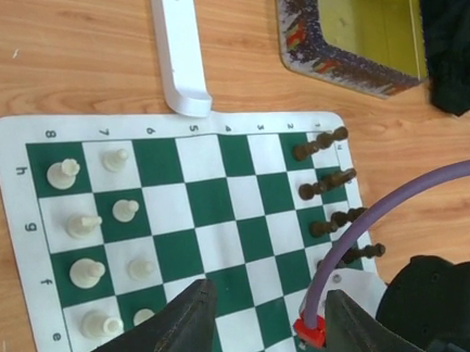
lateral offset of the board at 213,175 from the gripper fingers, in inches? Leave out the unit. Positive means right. -2.0
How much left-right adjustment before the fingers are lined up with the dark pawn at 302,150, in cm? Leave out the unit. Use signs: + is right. 2.5
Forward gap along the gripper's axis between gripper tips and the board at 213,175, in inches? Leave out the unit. 8.2
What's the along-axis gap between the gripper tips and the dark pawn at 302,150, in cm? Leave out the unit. 26.8
